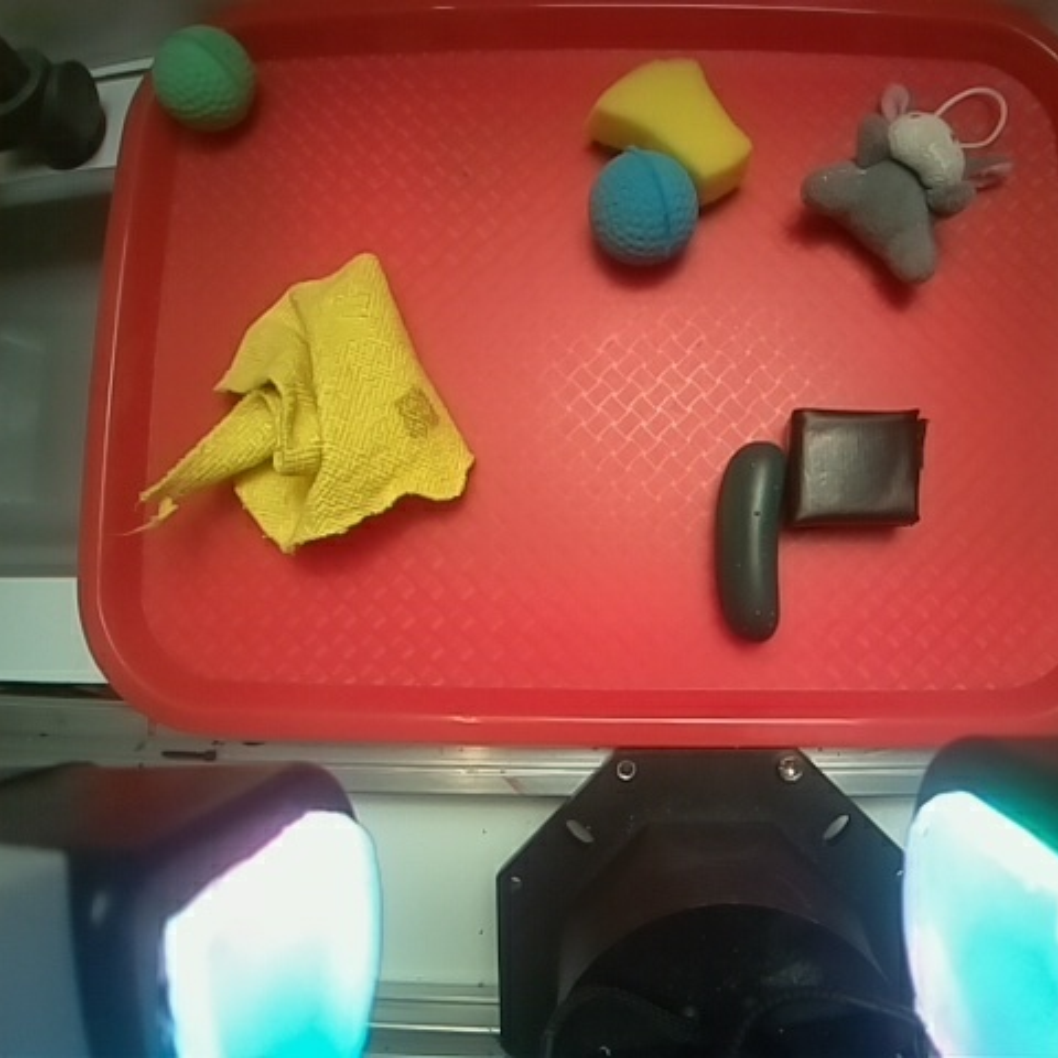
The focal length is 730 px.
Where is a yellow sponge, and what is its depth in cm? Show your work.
Position in the image: (673, 115)
Opposite edges: (616, 84), (749, 163)
Size in the image = sqrt((749 - 616)**2 + (163 - 84)**2) = 155 px
Real size ~ 5.9 cm
Distance from the camera = focal length * real size / size in the image = 730 * 5.9 / 155 = 27.8 cm
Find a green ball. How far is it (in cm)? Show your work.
Position in the image: (203, 76)
Opposite edges: (156, 54), (251, 101)
Size in the image = sqrt((251 - 156)**2 + (101 - 54)**2) = 106 px
Real size ~ 4.2 cm
Distance from the camera = focal length * real size / size in the image = 730 * 4.2 / 106 = 28.9 cm
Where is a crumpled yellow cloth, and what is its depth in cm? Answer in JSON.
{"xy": [325, 406], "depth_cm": 24.4}
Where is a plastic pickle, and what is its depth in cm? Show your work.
Position in the image: (752, 541)
Opposite edges: (742, 637), (753, 443)
Size in the image = sqrt((753 - 742)**2 + (637 - 443)**2) = 194 px
Real size ~ 6.9 cm
Distance from the camera = focal length * real size / size in the image = 730 * 6.9 / 194 = 26.0 cm
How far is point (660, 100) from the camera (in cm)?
26.9
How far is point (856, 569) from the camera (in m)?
0.278
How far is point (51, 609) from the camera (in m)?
0.285
